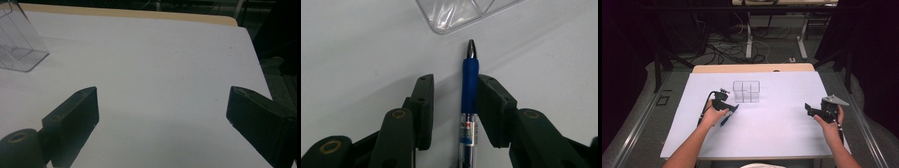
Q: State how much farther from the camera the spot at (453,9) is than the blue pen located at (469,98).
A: The spot at (453,9) is farther by 2.1 cm.
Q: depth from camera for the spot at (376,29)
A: 11.9 cm.
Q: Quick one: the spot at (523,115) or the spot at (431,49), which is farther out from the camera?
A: The spot at (431,49) is deeper.
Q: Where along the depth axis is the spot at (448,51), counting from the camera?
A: Roughly 12.7 cm.
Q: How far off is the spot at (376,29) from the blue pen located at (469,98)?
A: About 8.2 cm.
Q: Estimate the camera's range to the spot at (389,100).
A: 11.2 cm, roughly.
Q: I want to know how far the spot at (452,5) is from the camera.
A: About 13.5 cm.
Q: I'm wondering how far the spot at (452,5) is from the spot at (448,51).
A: approx 4.0 cm
